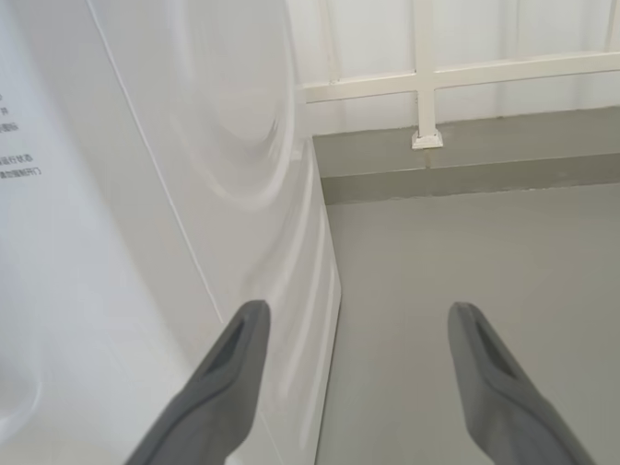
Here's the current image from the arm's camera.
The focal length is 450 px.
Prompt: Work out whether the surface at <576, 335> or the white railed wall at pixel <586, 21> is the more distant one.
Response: white railed wall at pixel <586, 21>

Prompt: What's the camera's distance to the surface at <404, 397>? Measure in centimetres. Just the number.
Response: 61.8

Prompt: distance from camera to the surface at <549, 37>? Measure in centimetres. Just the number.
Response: 101.3

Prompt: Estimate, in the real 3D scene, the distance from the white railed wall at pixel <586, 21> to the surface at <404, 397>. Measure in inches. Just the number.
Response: 36.4

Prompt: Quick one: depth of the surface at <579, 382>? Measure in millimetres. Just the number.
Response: 570

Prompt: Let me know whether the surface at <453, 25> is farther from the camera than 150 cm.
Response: No.

